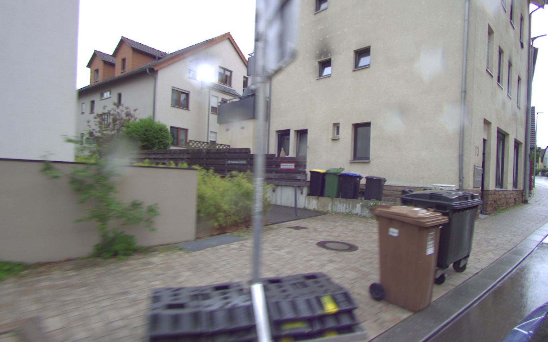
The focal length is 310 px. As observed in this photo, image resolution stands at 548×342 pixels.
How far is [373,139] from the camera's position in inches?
460

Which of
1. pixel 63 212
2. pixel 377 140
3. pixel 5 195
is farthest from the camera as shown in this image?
pixel 377 140

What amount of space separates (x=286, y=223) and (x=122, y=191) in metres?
4.15

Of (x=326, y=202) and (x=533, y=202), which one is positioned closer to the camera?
(x=326, y=202)

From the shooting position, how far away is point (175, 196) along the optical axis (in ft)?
18.5

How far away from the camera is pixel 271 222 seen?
8010mm

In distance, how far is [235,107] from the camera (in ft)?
53.5

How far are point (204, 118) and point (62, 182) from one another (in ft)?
64.5

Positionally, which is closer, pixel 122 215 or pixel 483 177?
pixel 122 215

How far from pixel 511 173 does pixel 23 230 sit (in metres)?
16.3

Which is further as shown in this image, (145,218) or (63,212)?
(145,218)

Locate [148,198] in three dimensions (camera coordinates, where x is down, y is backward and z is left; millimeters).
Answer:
(455, -5304, 2140)

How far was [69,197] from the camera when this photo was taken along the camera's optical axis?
452 cm

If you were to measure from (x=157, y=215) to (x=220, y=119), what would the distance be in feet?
41.1

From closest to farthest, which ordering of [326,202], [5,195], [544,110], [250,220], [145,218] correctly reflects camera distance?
[5,195] < [145,218] < [250,220] < [326,202] < [544,110]

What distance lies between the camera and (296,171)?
36.4 feet

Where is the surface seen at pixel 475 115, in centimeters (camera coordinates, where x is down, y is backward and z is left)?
(-161, -938, -604)

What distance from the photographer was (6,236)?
404 centimetres

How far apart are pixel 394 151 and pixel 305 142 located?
458 centimetres

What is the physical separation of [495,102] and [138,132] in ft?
53.9

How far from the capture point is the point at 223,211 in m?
6.64

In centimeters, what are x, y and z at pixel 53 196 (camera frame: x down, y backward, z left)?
(34, -439, 311)

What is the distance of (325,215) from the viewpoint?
9357 mm
